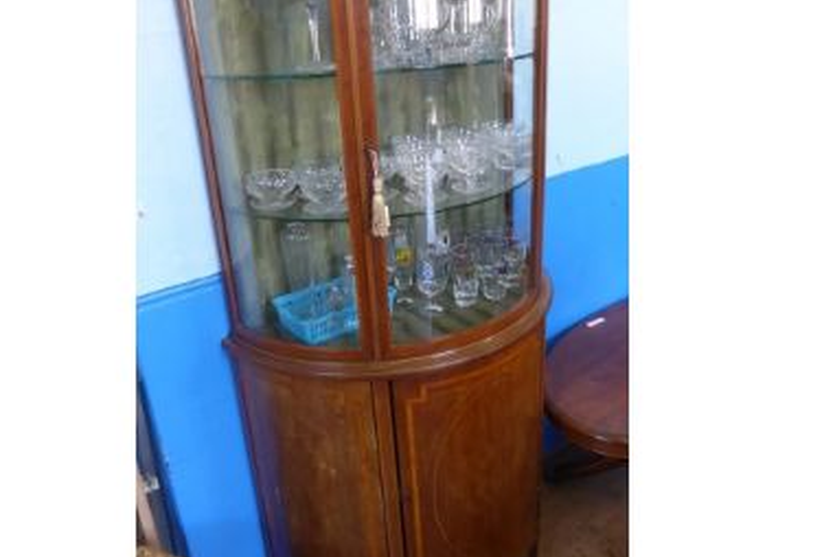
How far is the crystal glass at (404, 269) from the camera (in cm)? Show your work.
Endpoints: (400, 226), (405, 303)
Actual size ≈ 17.0 cm
Size in the image = √((405 − 400)² + (303 − 226)²) = 77 px
Focal length ≈ 650 px
Distance = focal length × actual size ÷ size in the image = 650 × 17.0 ÷ 77 = 143.5 cm
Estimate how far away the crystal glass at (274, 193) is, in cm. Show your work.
Endpoints: (244, 190), (298, 190)
Actual size ≈ 11.5 cm
Size in the image = 298 − 244 = 54 px
Distance = focal length × actual size ÷ size in the image = 650 × 11.5 ÷ 54 = 138.4 cm
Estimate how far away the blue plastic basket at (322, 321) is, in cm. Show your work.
Endpoints: (278, 326), (356, 303)
Actual size ≈ 17.4 cm
Size in the image = √((356 − 278)² + (326 − 303)²) = 81 px
Distance = focal length × actual size ÷ size in the image = 650 × 17.4 ÷ 81 = 139.6 cm
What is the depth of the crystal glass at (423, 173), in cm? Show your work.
Endpoints: (414, 135), (424, 210)
Actual size ≈ 16.0 cm
Size in the image = √((424 − 414)² + (210 − 135)²) = 76 px
Distance = focal length × actual size ÷ size in the image = 650 × 16.0 ÷ 76 = 136.8 cm
